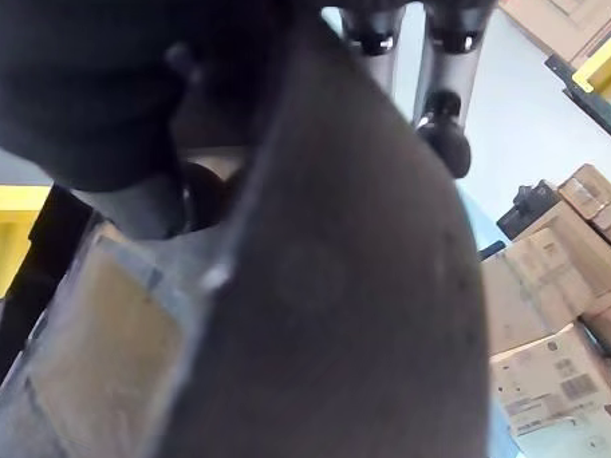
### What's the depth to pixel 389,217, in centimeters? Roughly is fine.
7 centimeters

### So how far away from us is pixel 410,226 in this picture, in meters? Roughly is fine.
0.09 meters

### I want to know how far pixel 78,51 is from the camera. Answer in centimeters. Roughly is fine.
7 centimeters

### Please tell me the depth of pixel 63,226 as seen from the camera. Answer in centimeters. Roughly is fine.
17 centimeters

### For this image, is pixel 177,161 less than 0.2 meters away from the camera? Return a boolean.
true

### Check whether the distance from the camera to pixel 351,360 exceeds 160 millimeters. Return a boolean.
false

